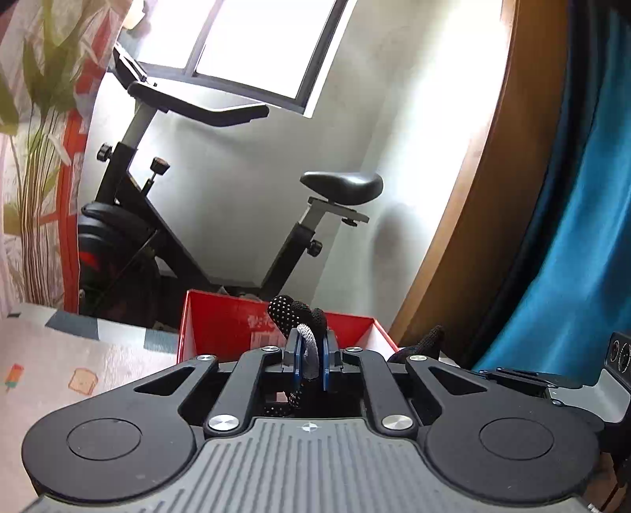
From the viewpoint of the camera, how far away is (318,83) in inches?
40.06

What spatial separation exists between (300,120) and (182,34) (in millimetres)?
661

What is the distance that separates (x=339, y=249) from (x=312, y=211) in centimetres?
37.1

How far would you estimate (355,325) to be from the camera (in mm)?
483

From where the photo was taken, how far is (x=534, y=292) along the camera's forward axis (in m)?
0.494

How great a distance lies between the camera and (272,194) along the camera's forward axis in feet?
3.640

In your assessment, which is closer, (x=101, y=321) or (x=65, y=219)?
(x=101, y=321)

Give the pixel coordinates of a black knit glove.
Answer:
(292,311)

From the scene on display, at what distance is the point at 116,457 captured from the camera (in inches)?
1.58

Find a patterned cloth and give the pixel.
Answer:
(59, 375)

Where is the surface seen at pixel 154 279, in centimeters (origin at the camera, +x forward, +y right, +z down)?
(80.4, -47.5, 4.0)

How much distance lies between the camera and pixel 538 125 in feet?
1.891

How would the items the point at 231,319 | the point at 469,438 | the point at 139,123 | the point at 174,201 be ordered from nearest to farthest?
the point at 469,438
the point at 231,319
the point at 139,123
the point at 174,201

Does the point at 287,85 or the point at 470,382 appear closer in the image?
the point at 470,382

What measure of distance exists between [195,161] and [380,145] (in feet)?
2.292

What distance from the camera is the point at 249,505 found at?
3.6 centimetres

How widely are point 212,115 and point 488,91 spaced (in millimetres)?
670

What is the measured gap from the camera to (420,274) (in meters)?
0.739

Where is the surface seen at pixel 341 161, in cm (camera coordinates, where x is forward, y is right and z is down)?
(113.1, 12.3, -42.0)

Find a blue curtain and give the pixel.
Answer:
(572, 236)
